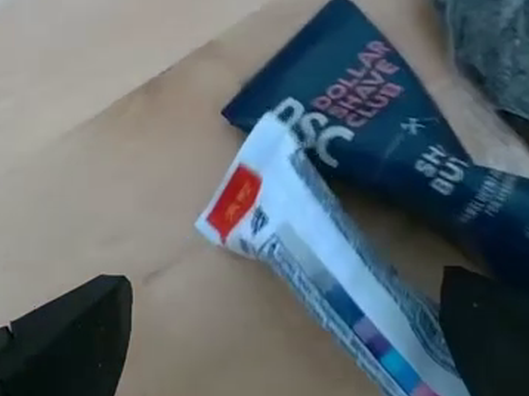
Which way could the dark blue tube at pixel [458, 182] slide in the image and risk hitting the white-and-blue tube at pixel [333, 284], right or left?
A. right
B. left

B

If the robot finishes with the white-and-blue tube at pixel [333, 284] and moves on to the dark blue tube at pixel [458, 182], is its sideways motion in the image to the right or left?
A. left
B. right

B

